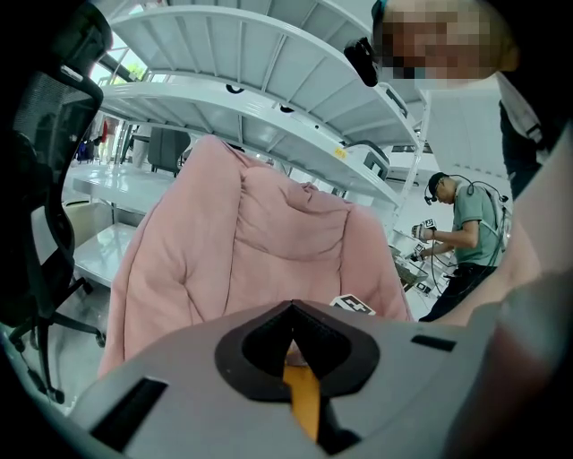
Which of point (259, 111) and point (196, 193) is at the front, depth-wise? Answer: point (196, 193)
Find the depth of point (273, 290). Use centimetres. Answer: 32 cm
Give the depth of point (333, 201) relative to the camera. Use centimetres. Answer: 41 cm
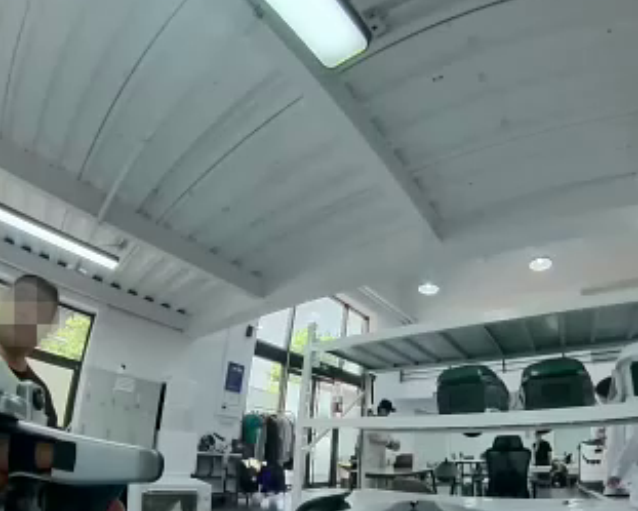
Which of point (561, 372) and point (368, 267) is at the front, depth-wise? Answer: point (561, 372)
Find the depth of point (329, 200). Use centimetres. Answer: 228 cm
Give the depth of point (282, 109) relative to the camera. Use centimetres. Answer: 175 cm
